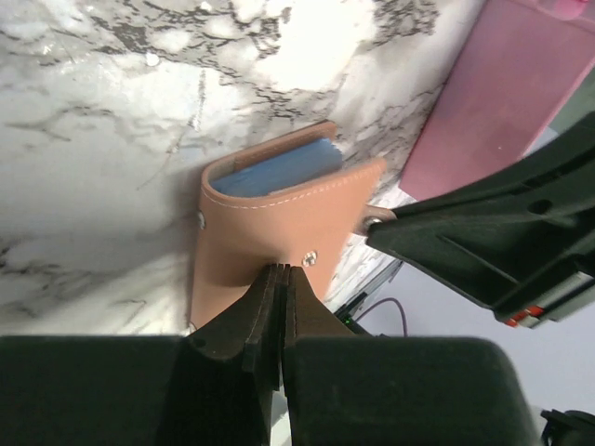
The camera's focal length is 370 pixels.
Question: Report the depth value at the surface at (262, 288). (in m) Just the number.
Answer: 0.113

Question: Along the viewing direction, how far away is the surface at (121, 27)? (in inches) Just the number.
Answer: 2.8

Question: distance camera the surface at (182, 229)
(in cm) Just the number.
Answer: 13.1

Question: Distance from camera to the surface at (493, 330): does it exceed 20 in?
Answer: Yes.

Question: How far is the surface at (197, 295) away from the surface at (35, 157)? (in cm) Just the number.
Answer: 9.0

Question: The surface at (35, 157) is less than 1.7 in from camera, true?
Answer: No.

